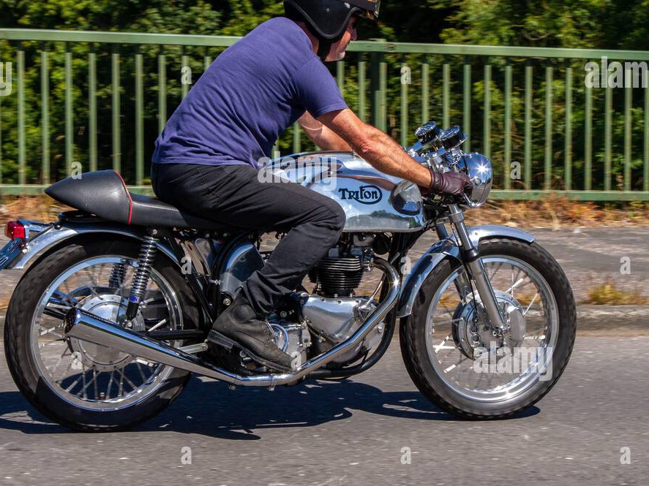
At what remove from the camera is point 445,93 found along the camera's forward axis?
10.6m

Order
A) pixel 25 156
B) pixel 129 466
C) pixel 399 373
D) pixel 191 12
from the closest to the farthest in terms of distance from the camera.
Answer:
pixel 129 466, pixel 399 373, pixel 25 156, pixel 191 12

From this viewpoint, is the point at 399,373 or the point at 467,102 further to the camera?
the point at 467,102

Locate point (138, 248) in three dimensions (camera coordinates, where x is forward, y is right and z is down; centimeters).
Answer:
(531, -78, 2)

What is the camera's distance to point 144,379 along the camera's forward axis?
5.50 meters

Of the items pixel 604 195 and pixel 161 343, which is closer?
pixel 161 343

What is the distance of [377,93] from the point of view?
1053 cm

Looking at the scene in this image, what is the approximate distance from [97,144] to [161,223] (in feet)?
17.9

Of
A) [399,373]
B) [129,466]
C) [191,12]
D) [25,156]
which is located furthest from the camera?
[191,12]

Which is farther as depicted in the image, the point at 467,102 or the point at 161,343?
the point at 467,102

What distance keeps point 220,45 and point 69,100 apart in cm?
130

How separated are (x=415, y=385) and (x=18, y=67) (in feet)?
18.4

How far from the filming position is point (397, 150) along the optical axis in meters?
5.18

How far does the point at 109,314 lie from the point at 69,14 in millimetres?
8209

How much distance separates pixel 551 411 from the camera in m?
5.87

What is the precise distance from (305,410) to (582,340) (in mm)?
2219

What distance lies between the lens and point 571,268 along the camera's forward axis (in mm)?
8665

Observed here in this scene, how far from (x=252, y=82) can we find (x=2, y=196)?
5.66m

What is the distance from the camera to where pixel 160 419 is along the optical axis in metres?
5.65

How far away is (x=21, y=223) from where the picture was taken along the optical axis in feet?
17.0

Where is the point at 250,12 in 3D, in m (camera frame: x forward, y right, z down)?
(12.62, -0.74, -2.32)

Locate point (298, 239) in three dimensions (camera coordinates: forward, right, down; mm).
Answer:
(5137, -107, -15)

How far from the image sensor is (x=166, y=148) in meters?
5.25
